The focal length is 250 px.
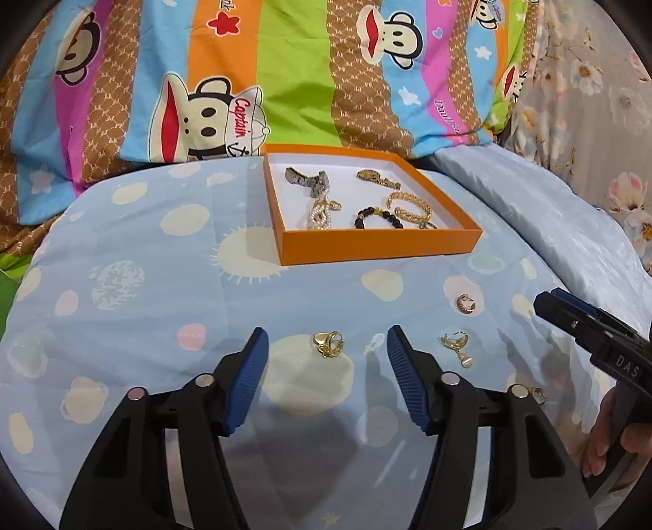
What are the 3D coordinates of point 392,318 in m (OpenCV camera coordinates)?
(0.046, 0.037, 0.167)

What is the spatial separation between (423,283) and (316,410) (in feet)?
0.44

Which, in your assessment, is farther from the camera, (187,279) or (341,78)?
(341,78)

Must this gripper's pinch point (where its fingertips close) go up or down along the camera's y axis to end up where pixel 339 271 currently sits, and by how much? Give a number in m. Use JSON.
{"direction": "up", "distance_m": 0.029}

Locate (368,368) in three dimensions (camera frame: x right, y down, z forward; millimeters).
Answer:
(25, 61, 138)

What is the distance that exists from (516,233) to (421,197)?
18.3 cm

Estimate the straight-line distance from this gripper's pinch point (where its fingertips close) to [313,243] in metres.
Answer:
0.07

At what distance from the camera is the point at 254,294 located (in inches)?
6.44

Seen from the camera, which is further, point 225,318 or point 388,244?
point 388,244

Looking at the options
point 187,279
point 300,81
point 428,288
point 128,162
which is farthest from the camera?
point 300,81

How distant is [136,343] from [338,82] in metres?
0.50

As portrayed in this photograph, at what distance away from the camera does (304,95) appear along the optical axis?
38.7cm

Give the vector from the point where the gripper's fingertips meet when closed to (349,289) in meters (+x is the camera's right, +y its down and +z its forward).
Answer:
(0.017, -0.017, 0.049)

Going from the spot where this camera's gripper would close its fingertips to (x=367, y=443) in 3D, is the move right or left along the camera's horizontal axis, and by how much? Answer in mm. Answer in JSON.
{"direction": "right", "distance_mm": 22}

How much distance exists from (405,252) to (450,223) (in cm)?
10.6

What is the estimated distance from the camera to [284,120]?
0.40 m

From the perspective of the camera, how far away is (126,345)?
0.12 metres

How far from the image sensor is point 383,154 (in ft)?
1.17

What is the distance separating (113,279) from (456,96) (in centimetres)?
84.4

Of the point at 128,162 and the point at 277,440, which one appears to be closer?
the point at 277,440

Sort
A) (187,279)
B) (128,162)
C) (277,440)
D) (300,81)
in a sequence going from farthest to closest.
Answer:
(300,81)
(128,162)
(187,279)
(277,440)

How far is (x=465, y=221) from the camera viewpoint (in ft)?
0.81

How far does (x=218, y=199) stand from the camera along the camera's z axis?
237 mm

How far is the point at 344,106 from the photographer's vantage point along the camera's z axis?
0.42 metres

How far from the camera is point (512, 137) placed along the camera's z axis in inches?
31.14

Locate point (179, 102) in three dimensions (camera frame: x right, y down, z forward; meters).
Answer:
(-0.232, -0.257, 0.287)

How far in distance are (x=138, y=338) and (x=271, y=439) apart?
0.10 metres
